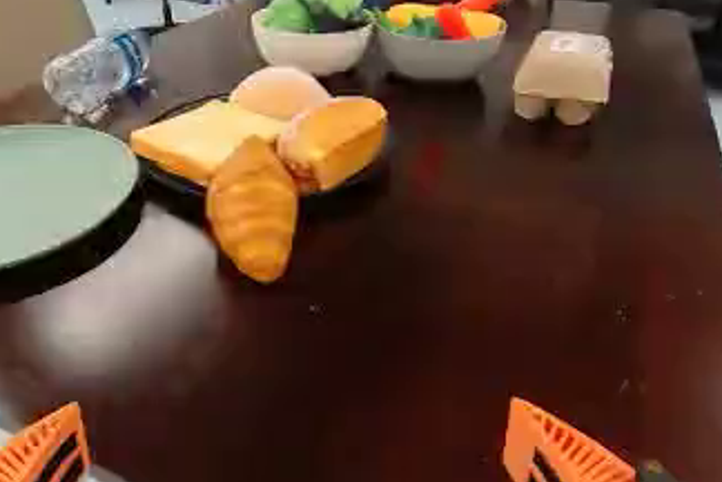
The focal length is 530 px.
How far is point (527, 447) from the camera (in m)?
0.17
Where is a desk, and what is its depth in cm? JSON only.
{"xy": [544, 333], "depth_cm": 33.5}
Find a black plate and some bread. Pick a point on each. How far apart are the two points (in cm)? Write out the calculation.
Black plate: pixel (179, 184), depth ≈ 45.7 cm
Bread: pixel (203, 137), depth ≈ 47.8 cm
Gap in the image plane ≈ 4.9 cm
Depth gap = 47.8 − 45.7 = 2.1 cm
Total distance = √(gap in the image plane² + depth gap²) = √(4.9² + 2.1²) = 5.3 cm
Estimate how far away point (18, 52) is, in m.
0.98
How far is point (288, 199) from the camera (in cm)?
38.3
